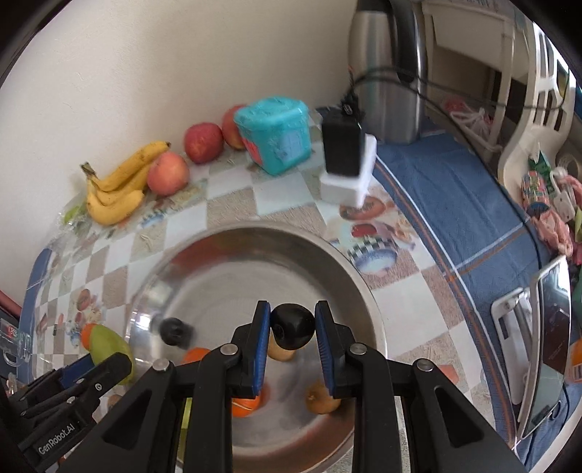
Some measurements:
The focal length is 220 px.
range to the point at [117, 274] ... 10.0 inches
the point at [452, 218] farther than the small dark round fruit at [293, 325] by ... 3.7 inches
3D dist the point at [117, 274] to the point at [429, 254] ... 15.6 inches
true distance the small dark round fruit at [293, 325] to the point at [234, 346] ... 1.6 inches
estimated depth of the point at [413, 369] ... 2.5 inches
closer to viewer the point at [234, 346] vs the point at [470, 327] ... The point at [234, 346]
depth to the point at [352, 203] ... 9.3 inches
